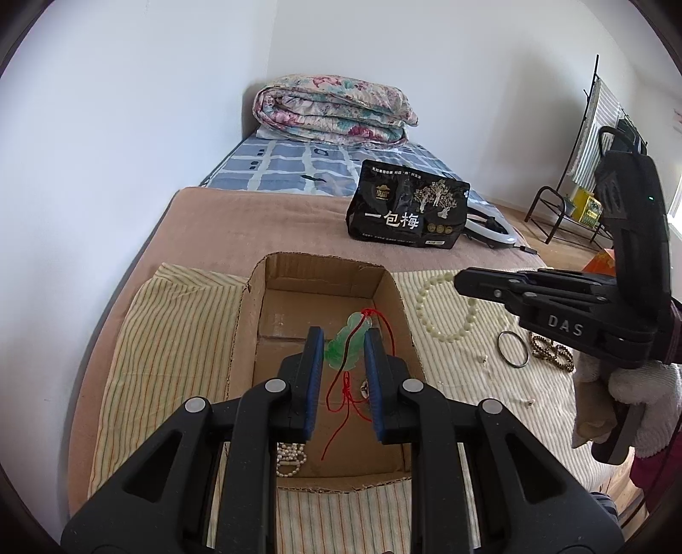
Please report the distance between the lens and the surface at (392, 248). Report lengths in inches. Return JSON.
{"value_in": 19.5}
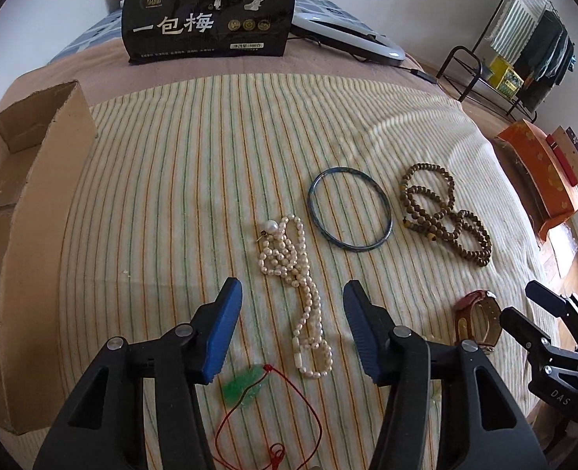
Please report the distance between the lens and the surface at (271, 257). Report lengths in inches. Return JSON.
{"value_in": 5.9}
